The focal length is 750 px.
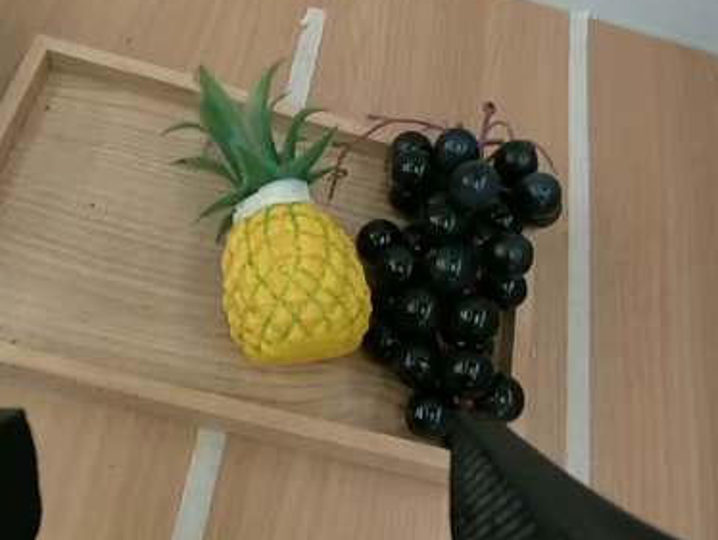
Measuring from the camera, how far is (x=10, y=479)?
10.8 centimetres

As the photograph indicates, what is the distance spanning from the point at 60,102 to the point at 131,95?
0.034 metres

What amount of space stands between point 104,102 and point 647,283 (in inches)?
11.66

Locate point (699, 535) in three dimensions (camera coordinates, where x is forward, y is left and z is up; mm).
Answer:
(348, -155, -120)

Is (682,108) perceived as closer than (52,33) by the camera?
No

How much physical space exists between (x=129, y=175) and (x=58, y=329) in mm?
82

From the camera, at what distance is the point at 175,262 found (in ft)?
1.099

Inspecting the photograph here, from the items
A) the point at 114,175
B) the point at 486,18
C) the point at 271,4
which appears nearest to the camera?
the point at 114,175

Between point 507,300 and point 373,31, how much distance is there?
0.192 meters

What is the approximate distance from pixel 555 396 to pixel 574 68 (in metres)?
0.212

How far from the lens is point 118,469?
0.301 metres

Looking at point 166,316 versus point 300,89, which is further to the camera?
point 300,89

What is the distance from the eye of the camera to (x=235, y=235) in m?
0.301

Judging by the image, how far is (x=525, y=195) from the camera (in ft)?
1.113

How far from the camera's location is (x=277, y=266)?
0.285 meters

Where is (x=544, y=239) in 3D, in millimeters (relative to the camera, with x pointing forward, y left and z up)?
(397, -97, 17)

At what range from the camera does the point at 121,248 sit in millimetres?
332

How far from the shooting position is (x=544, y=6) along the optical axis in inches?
18.70

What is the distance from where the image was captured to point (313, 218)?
301 millimetres

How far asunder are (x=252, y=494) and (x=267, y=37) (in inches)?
9.73

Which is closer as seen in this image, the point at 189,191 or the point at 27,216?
the point at 27,216

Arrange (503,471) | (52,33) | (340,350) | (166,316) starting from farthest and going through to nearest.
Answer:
(52,33) → (166,316) → (340,350) → (503,471)

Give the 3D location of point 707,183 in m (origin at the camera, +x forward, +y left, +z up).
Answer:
(0.441, -0.204, 0.051)
